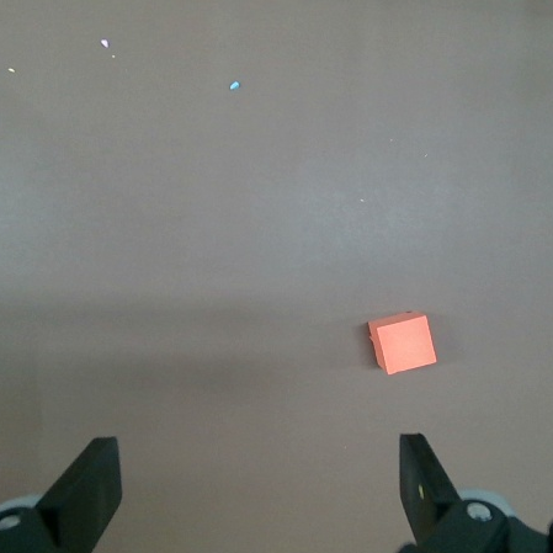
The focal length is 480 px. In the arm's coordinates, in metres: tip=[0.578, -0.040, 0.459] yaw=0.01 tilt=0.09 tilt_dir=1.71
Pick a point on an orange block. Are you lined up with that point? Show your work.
Orange block: pixel (400, 336)
Going straight down, the gripper lands at: (285, 305)
Gap right in the picture ≈ 0.137 m
Gap up in the picture ≈ -0.033 m
Picture right, in the arm's axes = (cos(yaw), sin(yaw)) = (cos(0.01), sin(0.01)) = (1.000, 0.010)
Picture up, in the arm's axes = (-sin(yaw), cos(yaw)) = (-0.010, 1.000)
Move = gap right × picture right + gap up × picture up = 0.137 × (1.000, 0.010) + (-0.033) × (-0.010, 1.000) = (0.137, -0.032) m
New position = tip + move = (0.578, -0.040) + (0.137, -0.032) = (0.715, -0.072) m
Length of the move = √(0.137² + (-0.032)²) = 0.141 m
Lined up (within 0.02 m)? 0.141 ≥ 0.02, so no
